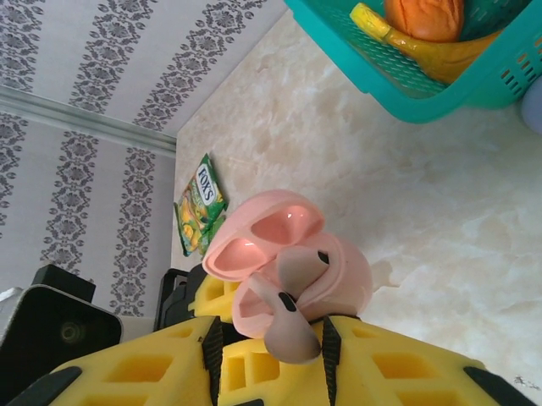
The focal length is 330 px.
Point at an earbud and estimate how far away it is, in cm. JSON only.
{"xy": [290, 340], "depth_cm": 9.1}
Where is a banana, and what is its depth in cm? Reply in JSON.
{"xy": [443, 61], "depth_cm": 24.2}
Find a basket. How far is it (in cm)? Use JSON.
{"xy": [400, 86], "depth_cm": 21.1}
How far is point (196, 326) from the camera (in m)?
0.082
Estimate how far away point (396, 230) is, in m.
0.306
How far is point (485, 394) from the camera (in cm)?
5.4
